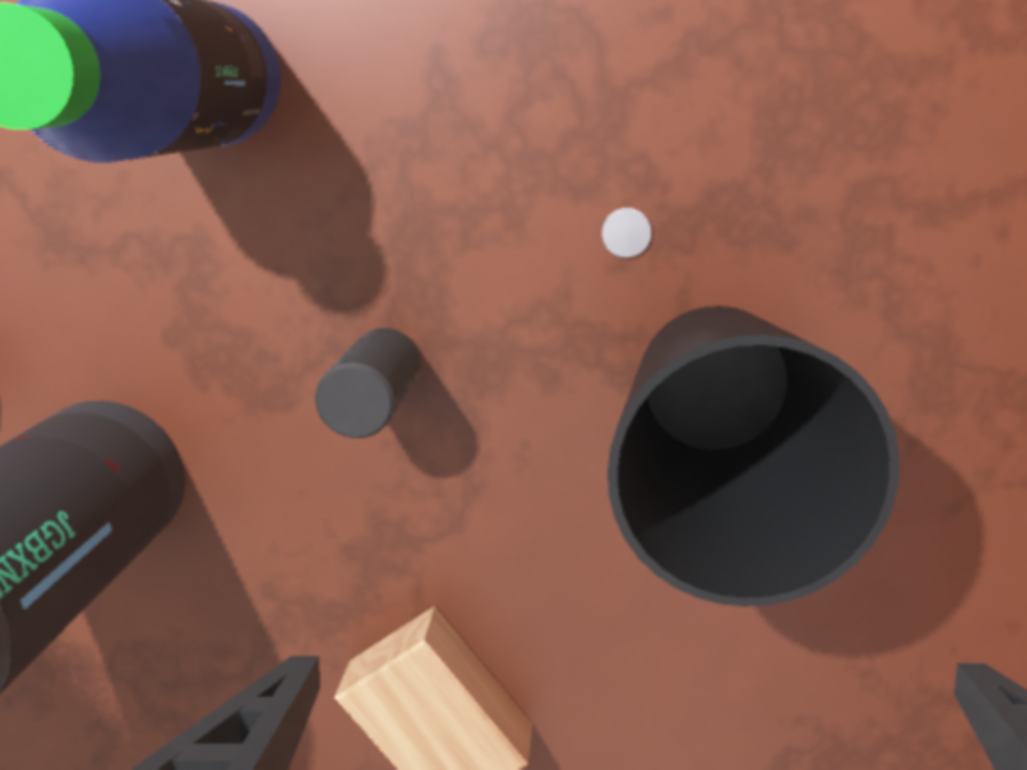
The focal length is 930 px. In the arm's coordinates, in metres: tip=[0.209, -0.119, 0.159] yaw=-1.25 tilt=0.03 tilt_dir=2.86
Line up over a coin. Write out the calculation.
Coin: at (626, 233)
Spot straight below the gripper: (615, 333)
Offset right in the picture ≈ 0.003 m
Offset up in the picture ≈ 0.041 m
Picture right, in the arm's axes = (cos(yaw), sin(yaw)) = (cos(-1.25), sin(-1.25)) = (0.315, -0.949)
Picture up, in the arm's axes = (-sin(yaw), cos(yaw)) = (0.949, 0.315)
Move = offset right × picture right + offset up × picture up = 0.003 × (0.315, -0.949) + 0.041 × (0.949, 0.315) = (0.040, 0.010) m
New position = tip + move = (0.209, -0.119) + (0.040, 0.010) = (0.249, -0.109) m
Length of the move = √(0.040² + 0.010²) = 0.041 m
Lined up before moving (within 0.02 m)? 0.041 ≥ 0.02, so no
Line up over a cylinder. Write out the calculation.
Cylinder: at (368, 383)
Spot straight below the gripper: (615, 333)
Offset right in the picture ≈ -0.086 m
Offset up in the picture ≈ -0.005 m
Picture right, in the arm's axes = (cos(yaw), sin(yaw)) = (cos(-1.25), sin(-1.25)) = (0.315, -0.949)
Picture up, in the arm's axes = (-sin(yaw), cos(yaw)) = (0.949, 0.315)
Move = offset right × picture right + offset up × picture up = -0.086 × (0.315, -0.949) + (-0.005) × (0.949, 0.315) = (-0.032, 0.080) m
New position = tip + move = (0.209, -0.119) + (-0.032, 0.080) = (0.177, -0.039) m
Length of the move = √((-0.032)² + 0.080²) = 0.086 m
Lined up before moving (within 0.02 m)? 0.086 ≥ 0.02, so no
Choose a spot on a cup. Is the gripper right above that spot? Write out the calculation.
Cup: at (750, 461)
Spot straight below the gripper: (615, 333)
Offset right in the picture ≈ 0.053 m
Offset up in the picture ≈ -0.045 m
Picture right, in the arm's axes = (cos(yaw), sin(yaw)) = (cos(-1.25), sin(-1.25)) = (0.315, -0.949)
Picture up, in the arm's axes = (-sin(yaw), cos(yaw)) = (0.949, 0.315)
Move = offset right × picture right + offset up × picture up = 0.053 × (0.315, -0.949) + (-0.045) × (0.949, 0.315) = (-0.026, -0.064) m
New position = tip + move = (0.209, -0.119) + (-0.026, -0.064) = (0.183, -0.183) m
Length of the move = √((-0.026)² + (-0.064)²) = 0.069 m
Lined up (within 0.02 m)? 0.069 ≥ 0.02, so no
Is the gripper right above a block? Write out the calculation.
Block: at (433, 703)
Spot straight below the gripper: (615, 333)
Offset right in the picture ≈ -0.070 m
Offset up in the picture ≈ -0.148 m
Picture right, in the arm's axes = (cos(yaw), sin(yaw)) = (cos(-1.25), sin(-1.25)) = (0.315, -0.949)
Picture up, in the arm's axes = (-sin(yaw), cos(yaw)) = (0.949, 0.315)
Move = offset right × picture right + offset up × picture up = -0.070 × (0.315, -0.949) + (-0.148) × (0.949, 0.315) = (-0.163, 0.020) m
New position = tip + move = (0.209, -0.119) + (-0.163, 0.020) = (0.046, -0.099) m
Length of the move = √((-0.163)² + 0.020²) = 0.164 m
Lined up (within 0.02 m)? 0.164 ≥ 0.02, so no
